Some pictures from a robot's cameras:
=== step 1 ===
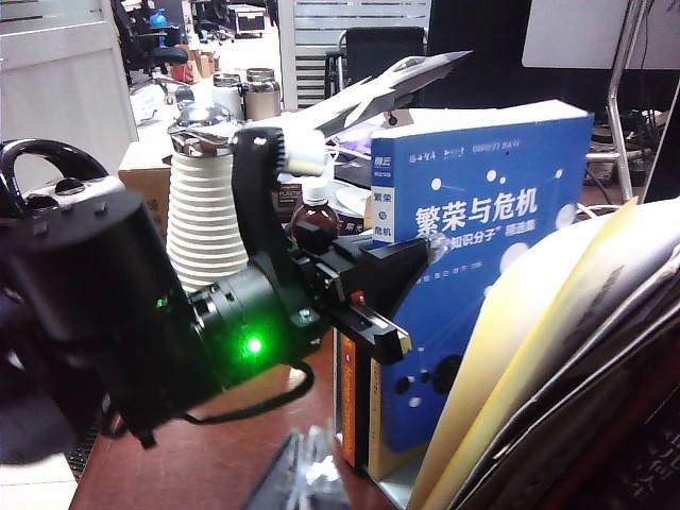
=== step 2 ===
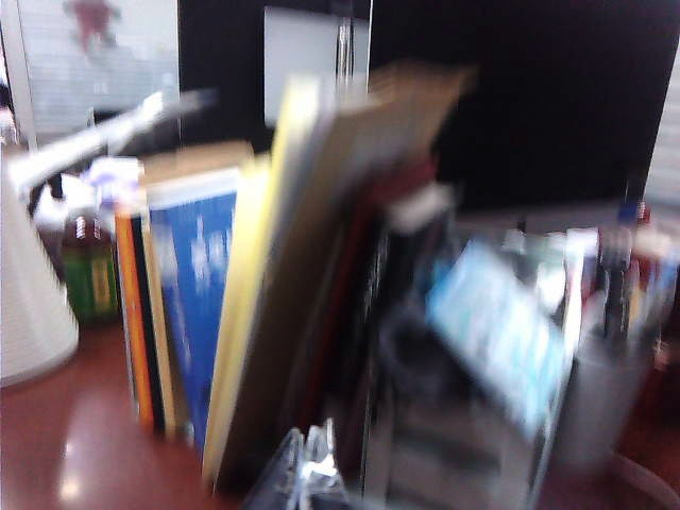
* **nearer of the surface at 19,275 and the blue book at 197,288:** the blue book at 197,288
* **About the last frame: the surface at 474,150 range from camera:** 749 mm
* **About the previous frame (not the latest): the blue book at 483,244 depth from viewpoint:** 339 mm
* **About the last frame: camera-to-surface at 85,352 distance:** 594 mm
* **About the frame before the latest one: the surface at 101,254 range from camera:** 197 mm
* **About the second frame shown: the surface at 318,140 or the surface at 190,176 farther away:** the surface at 190,176
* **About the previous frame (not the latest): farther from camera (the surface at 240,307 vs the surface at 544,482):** the surface at 544,482
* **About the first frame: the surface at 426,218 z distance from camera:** 305 mm
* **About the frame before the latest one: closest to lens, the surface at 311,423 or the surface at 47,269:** the surface at 47,269
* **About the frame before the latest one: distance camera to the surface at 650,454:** 227 mm
